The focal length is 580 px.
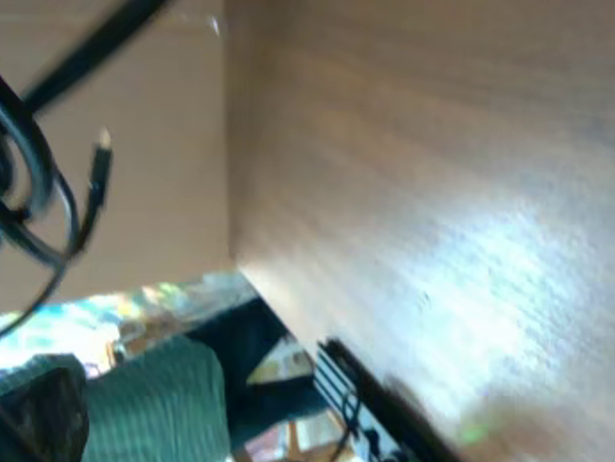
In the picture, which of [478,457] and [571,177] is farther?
[478,457]

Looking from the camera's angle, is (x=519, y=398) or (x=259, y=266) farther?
(x=259, y=266)

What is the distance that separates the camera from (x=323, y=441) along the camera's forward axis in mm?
2160

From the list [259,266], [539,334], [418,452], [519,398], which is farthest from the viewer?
[259,266]

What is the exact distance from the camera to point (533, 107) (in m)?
0.356

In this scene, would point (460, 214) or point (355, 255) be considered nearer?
point (460, 214)

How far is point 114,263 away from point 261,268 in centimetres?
23.6

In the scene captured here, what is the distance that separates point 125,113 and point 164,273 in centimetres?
27.1

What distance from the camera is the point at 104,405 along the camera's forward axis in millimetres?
1451

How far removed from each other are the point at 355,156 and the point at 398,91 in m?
0.099

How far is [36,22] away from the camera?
0.754m

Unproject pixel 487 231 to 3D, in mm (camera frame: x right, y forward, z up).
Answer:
(133, 417, 0)

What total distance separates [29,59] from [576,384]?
737 millimetres

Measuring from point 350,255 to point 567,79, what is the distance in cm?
33.1

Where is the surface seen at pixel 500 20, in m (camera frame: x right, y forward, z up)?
(0.129, 0.370, 0.141)

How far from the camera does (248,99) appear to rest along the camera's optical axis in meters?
0.810

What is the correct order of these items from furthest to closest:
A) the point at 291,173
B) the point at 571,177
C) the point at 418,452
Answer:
the point at 291,173 → the point at 418,452 → the point at 571,177

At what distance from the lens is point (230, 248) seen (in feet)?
3.266

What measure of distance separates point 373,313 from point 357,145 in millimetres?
172

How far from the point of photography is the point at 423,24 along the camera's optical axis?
444mm

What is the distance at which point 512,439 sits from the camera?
43.2cm

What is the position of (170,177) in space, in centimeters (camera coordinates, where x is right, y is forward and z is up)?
(-20.8, 91.8, 8.3)

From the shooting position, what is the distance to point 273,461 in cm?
203.3
